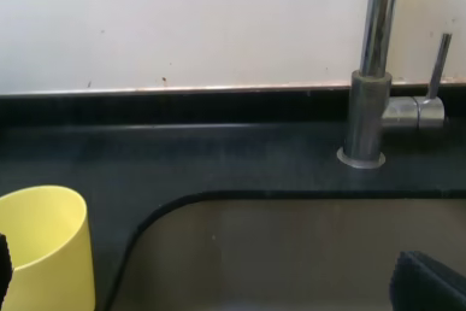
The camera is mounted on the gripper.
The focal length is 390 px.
Query: In the direction the fingers point, how far is the yellow cup at (37, 215) ahead of the jaws? [metres]
Result: 0.110 m
Query: How far do the fingertips need to slide left or right to match up with the yellow cup at (37, 215)? [metres]
Result: Left by 0.117 m
Query: From the fingertips, how far forward (along the gripper axis) is the tap at (377, 110)? [metres]
Result: 0.261 m
Query: How far do I need to slide sideways to line up with the tap at (377, 110)? [metres]
Result: Right by 0.149 m
